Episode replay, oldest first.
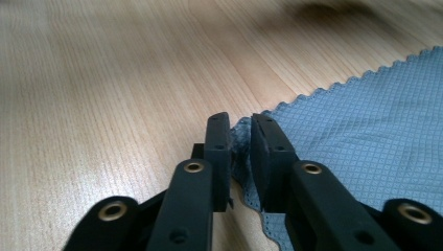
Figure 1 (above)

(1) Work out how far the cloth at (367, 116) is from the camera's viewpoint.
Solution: 5.1 in
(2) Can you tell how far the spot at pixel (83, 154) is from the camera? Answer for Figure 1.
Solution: 4.2 in
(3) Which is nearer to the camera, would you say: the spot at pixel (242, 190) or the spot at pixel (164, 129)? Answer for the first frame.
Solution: the spot at pixel (242, 190)
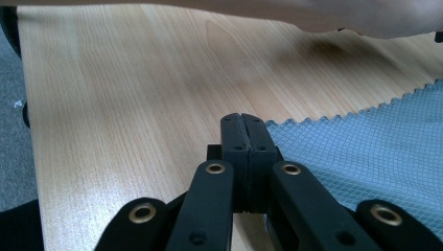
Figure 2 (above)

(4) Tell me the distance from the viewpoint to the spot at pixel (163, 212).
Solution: 2.3 in
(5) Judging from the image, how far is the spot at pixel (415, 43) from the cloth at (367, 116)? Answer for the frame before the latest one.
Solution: 3.5 in
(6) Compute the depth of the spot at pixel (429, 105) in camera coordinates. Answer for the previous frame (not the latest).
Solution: 5.4 in
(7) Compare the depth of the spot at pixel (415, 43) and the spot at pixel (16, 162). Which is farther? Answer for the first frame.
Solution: the spot at pixel (415, 43)
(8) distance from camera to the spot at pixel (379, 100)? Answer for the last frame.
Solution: 6.7 in
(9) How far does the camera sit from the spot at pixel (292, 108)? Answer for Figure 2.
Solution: 6.2 in
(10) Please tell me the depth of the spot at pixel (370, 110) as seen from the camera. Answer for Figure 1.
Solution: 5.2 in
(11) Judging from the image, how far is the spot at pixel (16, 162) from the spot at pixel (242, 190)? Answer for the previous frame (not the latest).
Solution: 4.1 in
